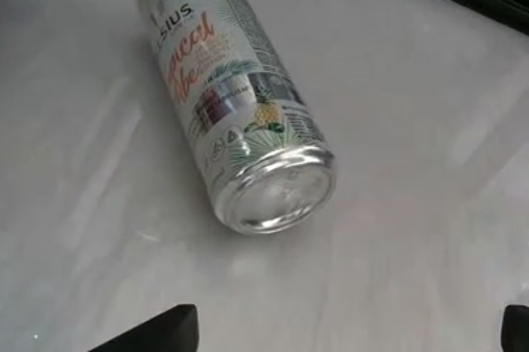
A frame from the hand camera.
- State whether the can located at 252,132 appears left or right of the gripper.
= left
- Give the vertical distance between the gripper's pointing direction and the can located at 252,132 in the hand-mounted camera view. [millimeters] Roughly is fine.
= up: 35
